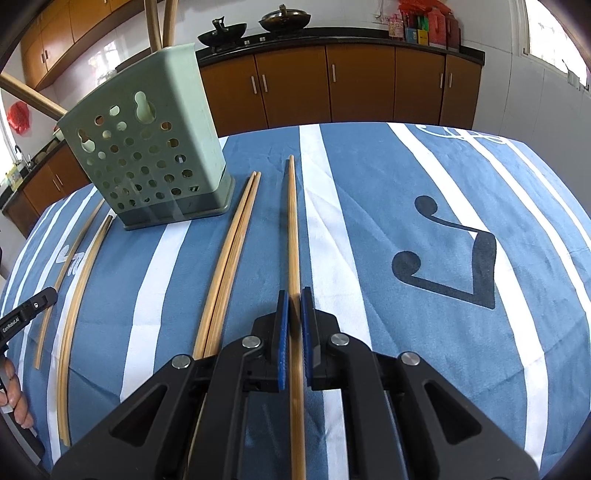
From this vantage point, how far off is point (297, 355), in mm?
108mm.

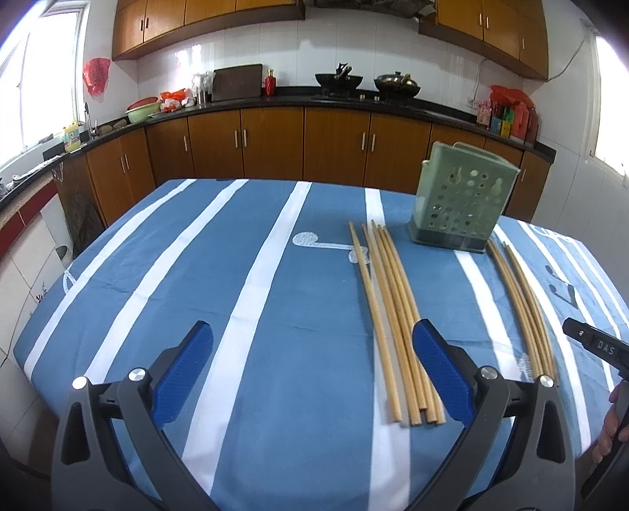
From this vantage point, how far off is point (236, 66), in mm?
1382mm.

